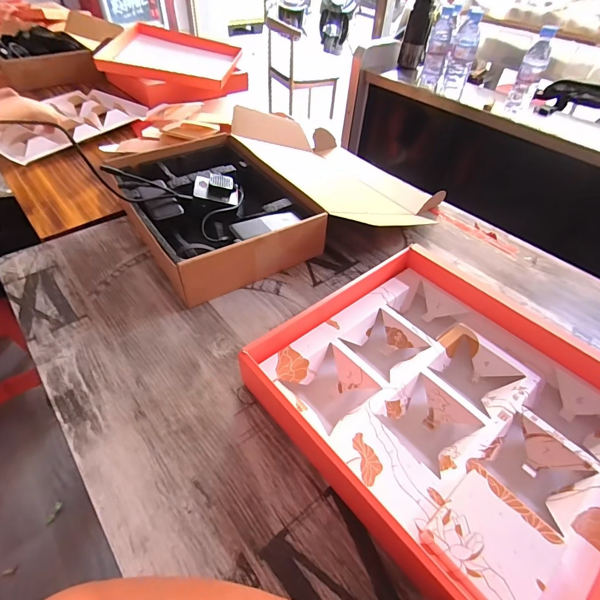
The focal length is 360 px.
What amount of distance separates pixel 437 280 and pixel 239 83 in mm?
1012

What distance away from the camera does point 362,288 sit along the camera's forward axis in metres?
0.523

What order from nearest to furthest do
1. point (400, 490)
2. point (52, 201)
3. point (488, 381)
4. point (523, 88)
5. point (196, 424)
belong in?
point (400, 490)
point (196, 424)
point (488, 381)
point (52, 201)
point (523, 88)

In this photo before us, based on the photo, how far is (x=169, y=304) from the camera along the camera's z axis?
0.550 meters

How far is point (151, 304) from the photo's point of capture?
54.9 cm

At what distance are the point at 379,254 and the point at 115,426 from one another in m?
0.488

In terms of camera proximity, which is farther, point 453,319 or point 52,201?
point 52,201

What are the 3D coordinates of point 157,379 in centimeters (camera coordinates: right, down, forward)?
(-18.2, 10.1, 46.1)

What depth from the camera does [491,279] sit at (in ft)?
2.048

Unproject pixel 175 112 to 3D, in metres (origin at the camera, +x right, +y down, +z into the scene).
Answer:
(-0.326, -0.489, 0.943)

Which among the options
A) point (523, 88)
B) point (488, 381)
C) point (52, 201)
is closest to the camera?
point (488, 381)

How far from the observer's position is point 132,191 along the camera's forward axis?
64.8cm

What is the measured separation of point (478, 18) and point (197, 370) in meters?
1.139

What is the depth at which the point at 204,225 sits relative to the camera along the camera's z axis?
23.05 inches

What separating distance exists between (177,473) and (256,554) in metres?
0.113

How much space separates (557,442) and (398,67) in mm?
1276

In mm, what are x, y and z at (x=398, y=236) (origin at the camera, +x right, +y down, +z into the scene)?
(190, -123, 701)

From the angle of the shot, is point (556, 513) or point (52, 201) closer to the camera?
point (556, 513)

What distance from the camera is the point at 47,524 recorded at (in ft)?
3.154

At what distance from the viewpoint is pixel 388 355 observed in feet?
1.599

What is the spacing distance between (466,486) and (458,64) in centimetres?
113.8

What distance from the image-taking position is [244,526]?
35.4 cm

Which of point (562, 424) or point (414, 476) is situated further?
point (562, 424)
